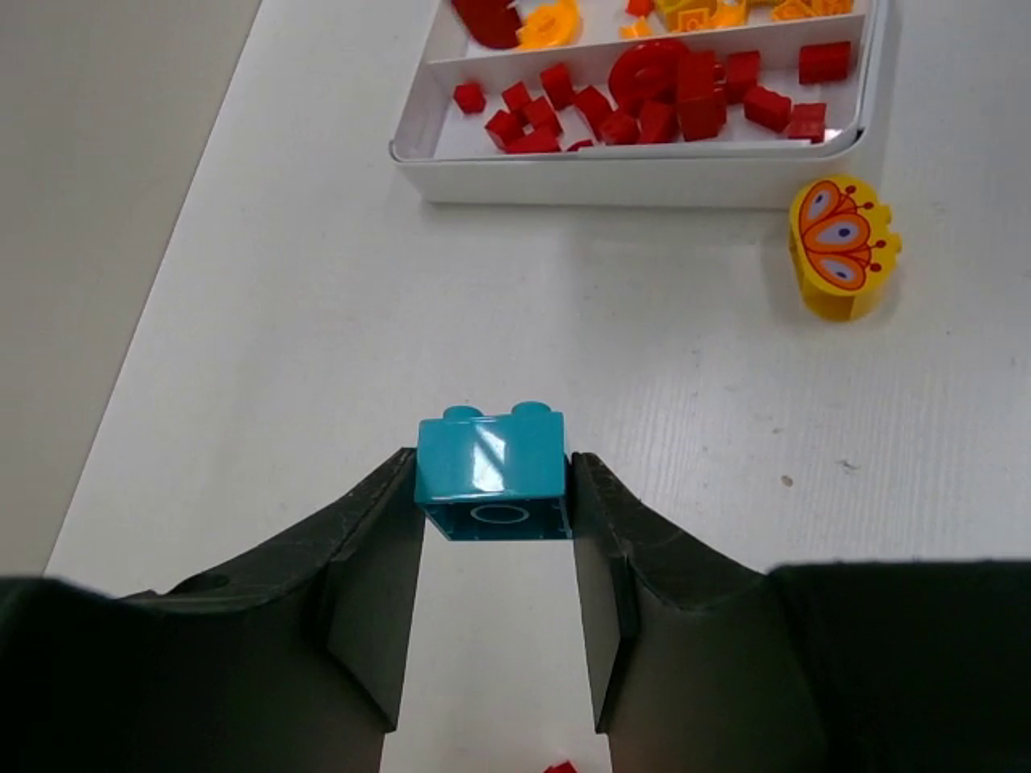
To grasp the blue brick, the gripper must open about 1.3 inches.
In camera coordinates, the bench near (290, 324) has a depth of 17.2 inches.
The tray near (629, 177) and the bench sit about 9.8 inches from each other.
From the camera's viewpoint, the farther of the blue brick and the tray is the tray.
